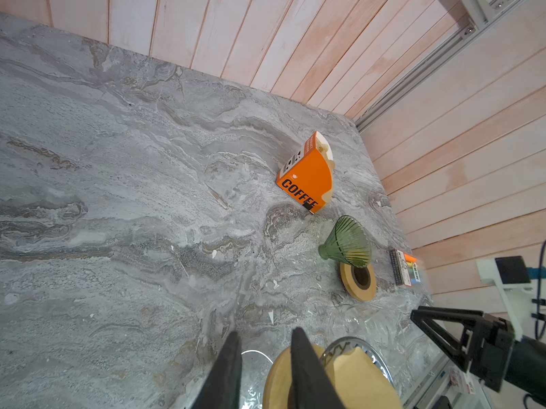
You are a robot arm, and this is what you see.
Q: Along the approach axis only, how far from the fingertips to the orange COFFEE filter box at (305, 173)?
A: ~14.5 inches
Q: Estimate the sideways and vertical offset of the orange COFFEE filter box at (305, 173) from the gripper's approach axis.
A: 3.2 inches right, 2.1 inches down
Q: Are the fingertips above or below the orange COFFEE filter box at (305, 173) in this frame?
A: below
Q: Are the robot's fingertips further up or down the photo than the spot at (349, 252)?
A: down
